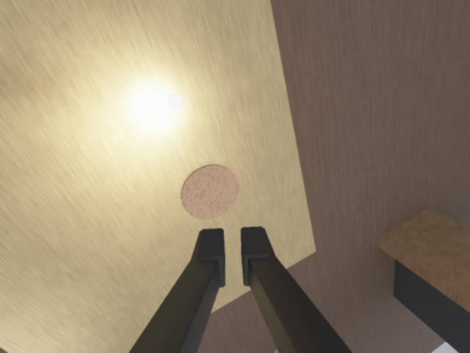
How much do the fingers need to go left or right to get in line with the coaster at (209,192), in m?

Left: 0.030 metres.

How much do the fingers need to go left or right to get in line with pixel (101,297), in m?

Left: 0.208 metres.

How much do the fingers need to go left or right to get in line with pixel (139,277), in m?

Left: 0.150 metres.

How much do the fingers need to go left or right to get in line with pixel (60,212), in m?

Left: 0.223 metres.

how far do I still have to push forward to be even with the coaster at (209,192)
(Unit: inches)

Approximately 10.0 inches.

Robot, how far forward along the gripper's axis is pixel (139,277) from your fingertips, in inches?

Approximately 8.3 inches.

